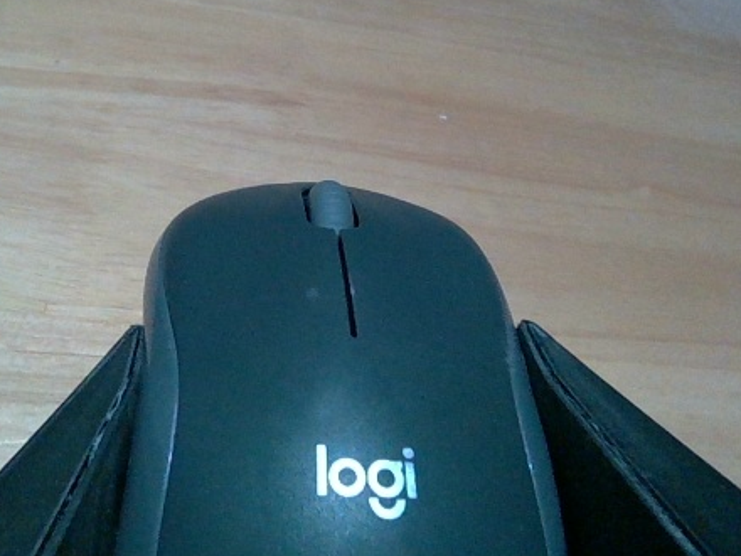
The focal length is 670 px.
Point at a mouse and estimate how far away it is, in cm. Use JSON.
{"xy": [341, 437], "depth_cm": 7.7}
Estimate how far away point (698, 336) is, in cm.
18.4
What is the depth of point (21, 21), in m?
0.237
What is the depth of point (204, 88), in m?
0.228
